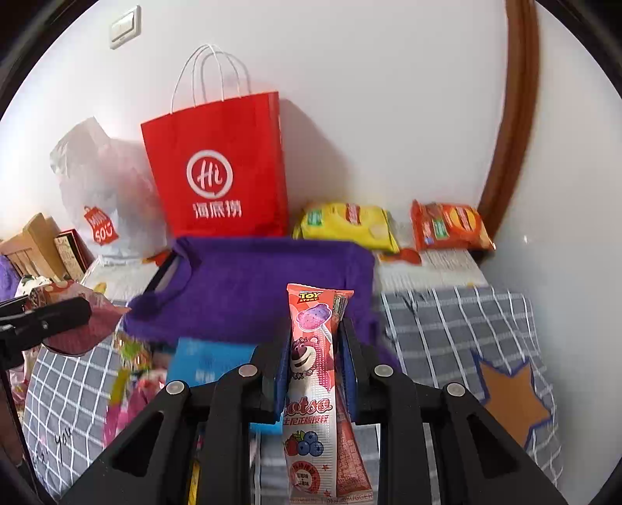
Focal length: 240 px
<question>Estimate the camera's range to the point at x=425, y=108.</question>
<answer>34.5 cm</answer>
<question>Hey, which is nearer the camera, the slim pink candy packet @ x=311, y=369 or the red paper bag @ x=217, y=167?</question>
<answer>the slim pink candy packet</answer>
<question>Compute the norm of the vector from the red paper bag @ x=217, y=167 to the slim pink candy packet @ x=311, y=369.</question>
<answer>34.3 cm</answer>
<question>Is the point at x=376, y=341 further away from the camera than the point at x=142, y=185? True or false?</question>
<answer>false</answer>
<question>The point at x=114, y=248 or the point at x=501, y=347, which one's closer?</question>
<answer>the point at x=501, y=347</answer>
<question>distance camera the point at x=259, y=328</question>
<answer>30.5 cm</answer>
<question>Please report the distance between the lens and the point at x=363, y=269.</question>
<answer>35.9 cm</answer>
